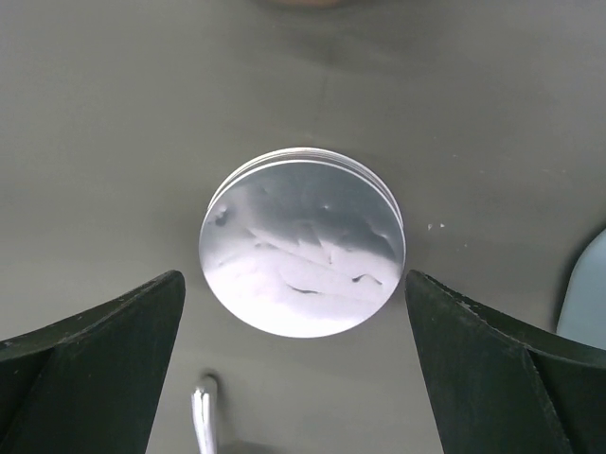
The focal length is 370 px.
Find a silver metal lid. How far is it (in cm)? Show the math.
Position in the image: (304, 245)
Edge pixels: (200, 242), (404, 242)
Apparent span = 404 - 200 = 204 px
Physical span ~ 8.3 cm
Distance = focal length * physical span / apparent span = 370 * 8.3 / 204 = 15.1 cm
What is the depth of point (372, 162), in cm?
14.4
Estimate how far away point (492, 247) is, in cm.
15.8
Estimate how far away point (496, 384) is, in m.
0.081
